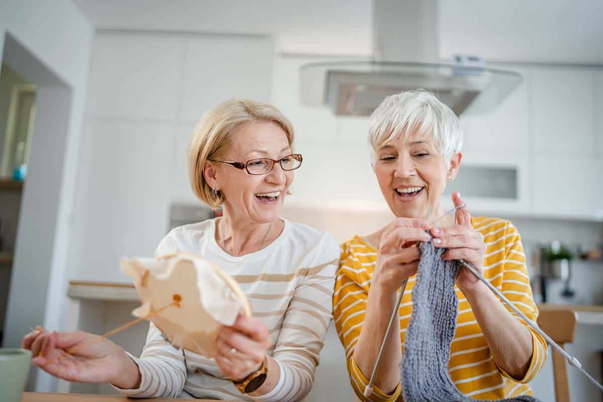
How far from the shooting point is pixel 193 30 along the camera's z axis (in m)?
3.42

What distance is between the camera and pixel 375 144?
112cm

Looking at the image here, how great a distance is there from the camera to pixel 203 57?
3426 mm

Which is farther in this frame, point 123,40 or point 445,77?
point 123,40

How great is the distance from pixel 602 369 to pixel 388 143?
1854mm

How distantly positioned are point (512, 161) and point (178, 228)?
114 inches

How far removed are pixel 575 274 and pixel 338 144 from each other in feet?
6.60

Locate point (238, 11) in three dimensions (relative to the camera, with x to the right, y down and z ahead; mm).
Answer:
(-389, -1179, 3121)

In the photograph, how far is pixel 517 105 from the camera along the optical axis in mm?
3521

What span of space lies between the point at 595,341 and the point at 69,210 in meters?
2.97

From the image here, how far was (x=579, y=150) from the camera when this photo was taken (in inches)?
137

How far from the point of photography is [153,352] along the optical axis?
988 millimetres

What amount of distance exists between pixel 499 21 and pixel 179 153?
7.16ft

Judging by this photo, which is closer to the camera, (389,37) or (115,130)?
(389,37)

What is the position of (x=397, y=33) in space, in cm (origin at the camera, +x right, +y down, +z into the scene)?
(45, -78, 234)

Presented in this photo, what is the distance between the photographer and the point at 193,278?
1.85 ft

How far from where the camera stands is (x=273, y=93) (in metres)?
3.39

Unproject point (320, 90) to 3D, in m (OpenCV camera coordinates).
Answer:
(0.10, -0.57, 2.59)

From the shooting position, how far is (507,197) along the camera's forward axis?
3449 mm

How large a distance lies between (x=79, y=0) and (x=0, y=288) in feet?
7.11

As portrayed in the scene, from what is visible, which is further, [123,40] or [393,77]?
[123,40]
